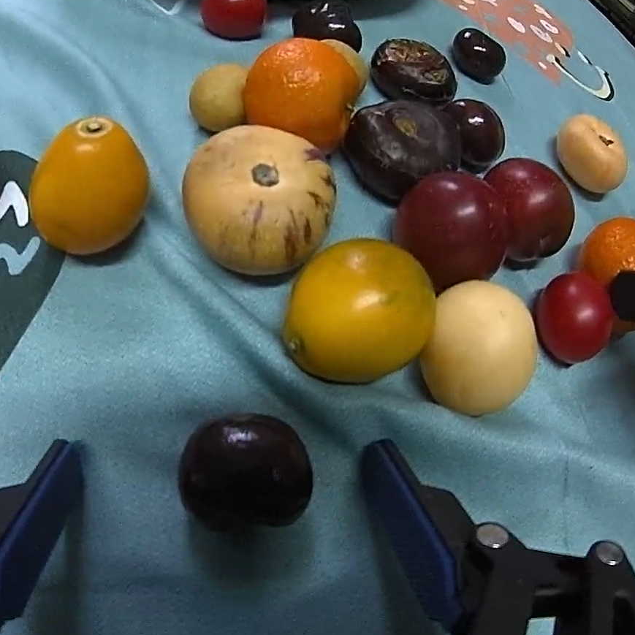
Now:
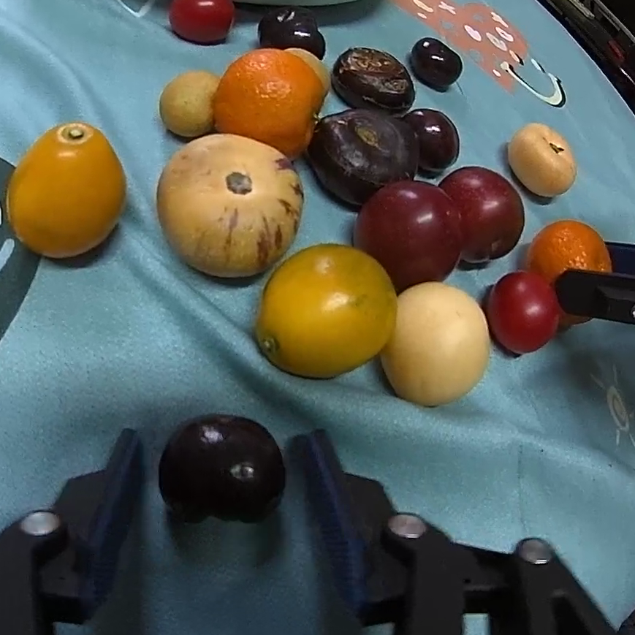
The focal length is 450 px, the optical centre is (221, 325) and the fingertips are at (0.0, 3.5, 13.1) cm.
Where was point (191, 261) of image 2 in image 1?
[218, 258]
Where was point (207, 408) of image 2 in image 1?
[230, 411]
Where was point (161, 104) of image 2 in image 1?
[191, 99]
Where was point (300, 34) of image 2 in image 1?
[334, 26]
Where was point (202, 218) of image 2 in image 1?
[225, 211]
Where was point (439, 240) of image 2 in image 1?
[482, 234]
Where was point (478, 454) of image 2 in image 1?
[521, 468]
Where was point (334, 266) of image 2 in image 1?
[365, 260]
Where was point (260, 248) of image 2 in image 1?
[287, 243]
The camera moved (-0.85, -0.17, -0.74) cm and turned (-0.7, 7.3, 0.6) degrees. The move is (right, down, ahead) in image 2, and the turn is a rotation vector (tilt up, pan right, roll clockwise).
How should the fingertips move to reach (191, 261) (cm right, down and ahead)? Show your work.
In image 1: (218, 258)
Lens distortion: small
Corrected for the turn = (218, 258) rotated by (0.7, -7.3, -0.6) degrees = (159, 252)
Disparity in x = 159 − 191 = -32 px
Pixels from centre = 159 − 221 = -62 px
Depth = (focal length × move right − pixels from centre × move ahead) / disparity = (450 × (-0.85) − (-62) × (-0.74)) / (-32) = (-382.5 − 45.88) / (-32) = -428.38 / (-32) = 13.4 cm
Right of the camera = (x − centre x) × depth / focal length = (191 − 221) × 13.4 / 450 = -0.9 cm
Down from the camera = (y − centre y) × depth / focal length = (261 − 325) × 13.4 / 450 = -1.9 cm
Offset = (right, down, depth) − fingertips = (-0.9, -1.9, 13.4) − (0.0, 3.5, 13.1) = (-0.9, -5.4, 0.3) cm
Between the fingers? no
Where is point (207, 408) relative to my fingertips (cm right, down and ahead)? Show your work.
In image 1: (230, 411)
Lens distortion: small
Corrected for the turn = (230, 411) rotated by (0.7, -7.3, -0.6) degrees = (173, 406)
Disparity in x = 173 − 207 = -34 px
Pixels from centre = 173 − 221 = -48 px
Depth = (focal length × move right − pixels from centre × move ahead) / disparity = (450 × (-0.85) − (-48) × (-0.74)) / (-34) = (-382.5 − 35.52) / (-34) = -418.02 / (-34) = 12.3 cm
Right of the camera = (x − centre x) × depth / focal length = (207 − 221) × 12.3 / 450 = -0.4 cm
Down from the camera = (y − centre y) × depth / focal length = (408 − 325) × 12.3 / 450 = 2.3 cm
Offset = (right, down, depth) − fingertips = (-0.4, 2.3, 12.3) − (0.0, 3.5, 13.1) = (-0.4, -1.2, -0.8) cm
Between the fingers? maybe
